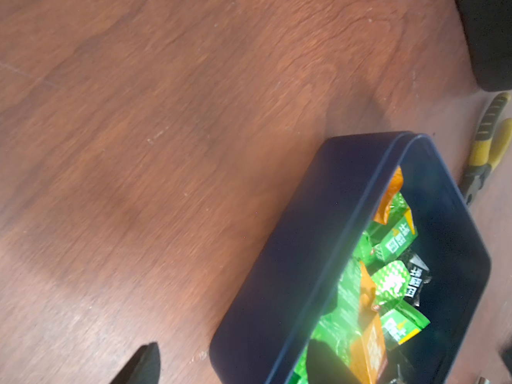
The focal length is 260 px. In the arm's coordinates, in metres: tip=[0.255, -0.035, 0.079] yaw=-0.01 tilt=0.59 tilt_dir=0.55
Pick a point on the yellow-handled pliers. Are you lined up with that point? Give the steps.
Yellow-handled pliers: pixel (489, 148)
Spot straight below the gripper: (180, 276)
Offset right in the image ≈ 0.383 m
Offset up in the image ≈ 0.073 m
Image right, in the arm's axes = (cos(yaw), sin(yaw)) = (cos(-0.01), sin(-0.01)) = (1.000, -0.010)
Image up, in the arm's axes = (-sin(yaw), cos(yaw)) = (0.010, 1.000)
Move = offset right × image right + offset up × image up = 0.383 × (1.000, -0.010) + 0.073 × (0.010, 1.000) = (0.384, 0.069) m
New position = tip + move = (0.255, -0.035) + (0.384, 0.069) = (0.639, 0.034) m
Length of the move = √(0.384² + 0.069²) = 0.390 m
Lined up (within 0.02 m)? 0.390 ≥ 0.02, so no
